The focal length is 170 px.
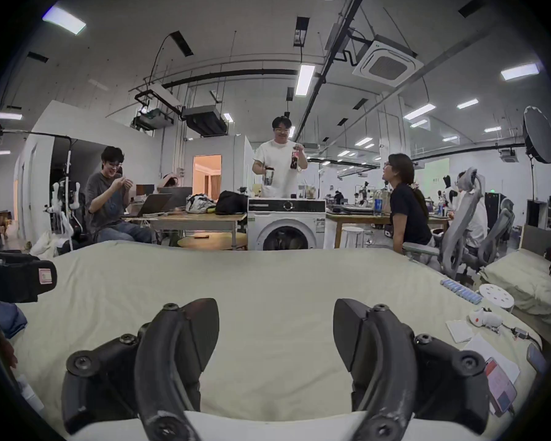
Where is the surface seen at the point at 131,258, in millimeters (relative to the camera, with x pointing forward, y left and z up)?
(661, 716, -188)

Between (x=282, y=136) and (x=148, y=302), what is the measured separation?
5.765 feet

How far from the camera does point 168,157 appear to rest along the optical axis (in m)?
4.995

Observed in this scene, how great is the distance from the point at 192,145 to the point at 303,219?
6.109 meters

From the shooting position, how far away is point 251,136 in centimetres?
791.2

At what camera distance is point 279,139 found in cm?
170.5

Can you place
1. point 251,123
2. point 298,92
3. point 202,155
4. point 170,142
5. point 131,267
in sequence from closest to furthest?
point 131,267
point 298,92
point 170,142
point 202,155
point 251,123

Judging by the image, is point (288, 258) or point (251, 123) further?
point (251, 123)

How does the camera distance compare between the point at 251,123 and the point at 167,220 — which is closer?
the point at 167,220

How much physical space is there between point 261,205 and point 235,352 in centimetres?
104.2

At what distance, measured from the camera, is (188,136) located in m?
5.645

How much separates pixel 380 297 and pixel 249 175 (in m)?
6.876

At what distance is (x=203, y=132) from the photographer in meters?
5.135

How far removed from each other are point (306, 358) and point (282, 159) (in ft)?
5.631

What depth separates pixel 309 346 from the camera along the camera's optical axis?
0.286m

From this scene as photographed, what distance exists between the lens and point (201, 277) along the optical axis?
59.1cm

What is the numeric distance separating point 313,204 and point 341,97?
23.255 feet

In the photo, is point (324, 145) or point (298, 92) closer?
point (298, 92)

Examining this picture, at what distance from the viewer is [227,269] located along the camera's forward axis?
685mm

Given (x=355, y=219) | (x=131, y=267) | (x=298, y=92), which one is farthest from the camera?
(x=298, y=92)

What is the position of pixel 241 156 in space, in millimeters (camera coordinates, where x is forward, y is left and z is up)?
(5907, 1205, 2290)

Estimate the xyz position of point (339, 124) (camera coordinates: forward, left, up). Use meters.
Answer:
(7.721, -3.287, 4.967)

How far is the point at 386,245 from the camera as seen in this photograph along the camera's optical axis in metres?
2.871
